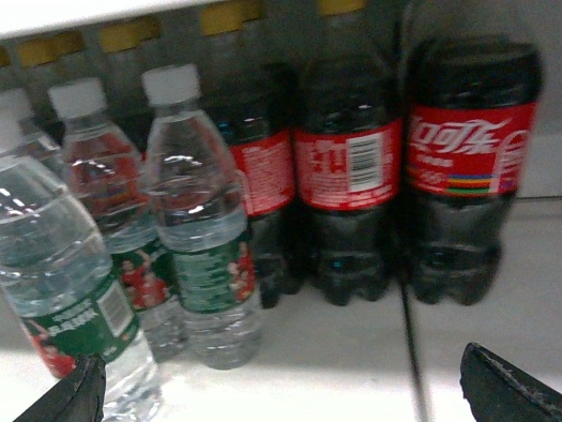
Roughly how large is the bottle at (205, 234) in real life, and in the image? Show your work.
Real span ≈ 22.2 cm
Edges: (167, 68), (236, 366)
Span in pixels = √((236 - 167)² + (366 - 68)²) = 306 px
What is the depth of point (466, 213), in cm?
30.1
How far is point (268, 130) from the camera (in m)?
0.310
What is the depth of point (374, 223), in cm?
33.2
